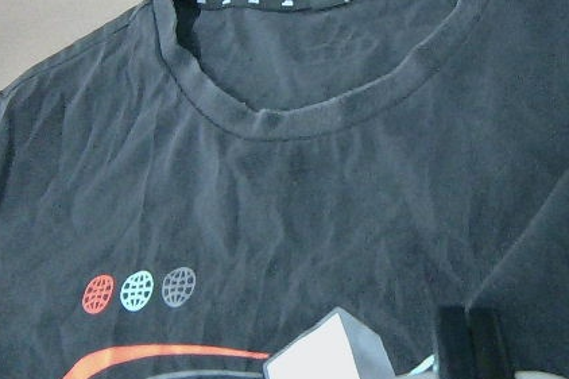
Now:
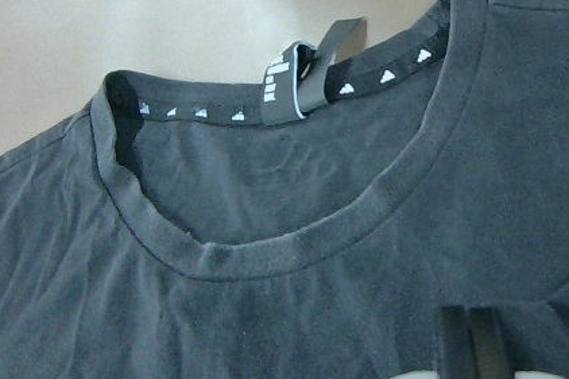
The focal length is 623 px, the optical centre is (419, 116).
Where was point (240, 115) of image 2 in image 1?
[289, 1]
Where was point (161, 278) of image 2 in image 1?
[219, 140]
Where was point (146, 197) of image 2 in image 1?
[205, 74]
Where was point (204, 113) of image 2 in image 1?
[256, 0]
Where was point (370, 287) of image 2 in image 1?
[407, 143]
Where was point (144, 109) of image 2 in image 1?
[201, 0]
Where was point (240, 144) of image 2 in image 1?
[290, 27]
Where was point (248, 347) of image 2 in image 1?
[298, 195]
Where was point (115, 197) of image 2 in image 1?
[176, 75]
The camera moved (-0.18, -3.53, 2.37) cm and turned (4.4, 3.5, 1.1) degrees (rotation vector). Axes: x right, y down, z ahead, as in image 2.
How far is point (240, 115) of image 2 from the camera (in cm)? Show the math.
Same point in image 1: (289, 1)
Lens distortion: small
Without the rotation = (289, 1) rotated by (-4.4, -3.5, -1.1) degrees = (249, 51)
Disparity in y = 51 − 115 = -64 px
Pixels from centre = 51 − 116 = -65 px
Depth = (focal length × move down − pixels from centre × move ahead) / disparity = (623 × (-3.53) − (-65) × 2.37) / (-64) = (-2199.19 − (-154.05)) / (-64) = -2045.14 / (-64) = 32.0 cm
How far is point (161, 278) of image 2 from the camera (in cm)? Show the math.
Same point in image 1: (219, 140)
Lens distortion: small
Without the rotation = (219, 140) rotated by (-4.4, -3.5, -1.1) degrees = (176, 194)
Disparity in y = 194 − 278 = -84 px
Pixels from centre = 194 − 116 = 78 px
Depth = (focal length × move down − pixels from centre × move ahead) / disparity = (623 × (-3.53) − 78 × 2.37) / (-84) = (-2199.19 − 184.86) / (-84) = -2384.05 / (-84) = 28.4 cm
